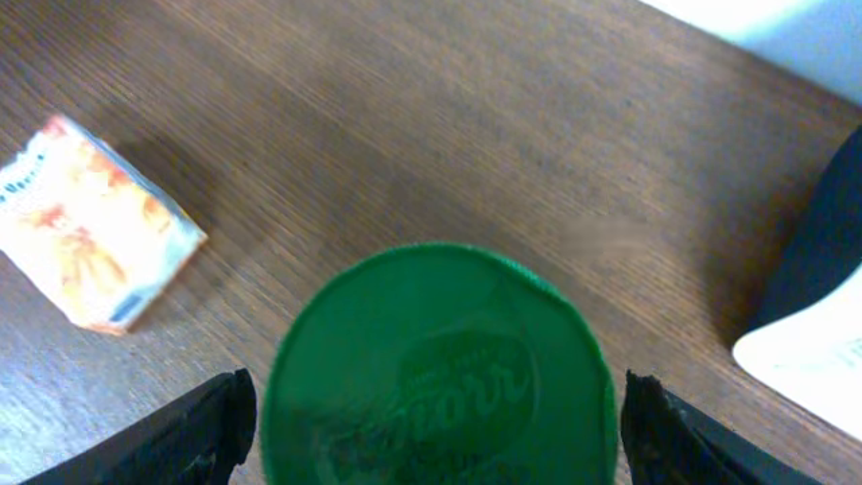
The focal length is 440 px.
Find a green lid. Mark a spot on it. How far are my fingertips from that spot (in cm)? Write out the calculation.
Where the fingertips would meet: at (426, 402), depth ≈ 9.5 cm
Green lid: at (441, 385), depth ≈ 8.1 cm
Forward = object depth − fingertip depth = 8.1 − 9.5 = -1.4 cm
Right of the fingertips ≈ 0.3 cm
Down from the fingertips ≈ -0.8 cm
Total distance = √(forward² + right² + down²) = √((-1.4)² + 0.3² + (-0.8)²) = 1.6 cm
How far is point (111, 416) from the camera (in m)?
0.159
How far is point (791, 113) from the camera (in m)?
0.196
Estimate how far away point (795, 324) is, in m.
0.127
